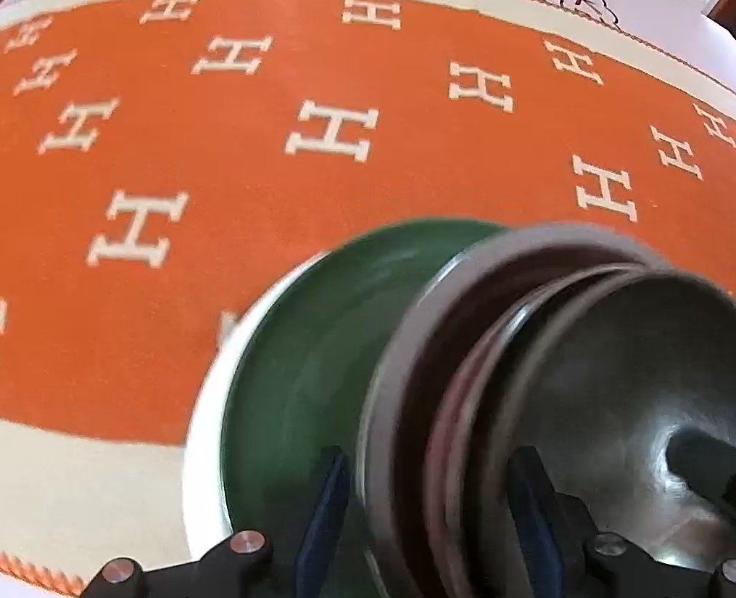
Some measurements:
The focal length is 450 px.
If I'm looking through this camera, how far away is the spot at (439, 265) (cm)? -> 16.0 cm
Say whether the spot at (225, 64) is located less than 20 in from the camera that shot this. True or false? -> true
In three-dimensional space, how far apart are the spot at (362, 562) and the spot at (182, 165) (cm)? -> 21.1 cm
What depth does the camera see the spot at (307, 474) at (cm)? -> 12.9 cm
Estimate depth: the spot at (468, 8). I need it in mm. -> 330 mm
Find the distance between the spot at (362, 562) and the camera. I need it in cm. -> 11.6 cm
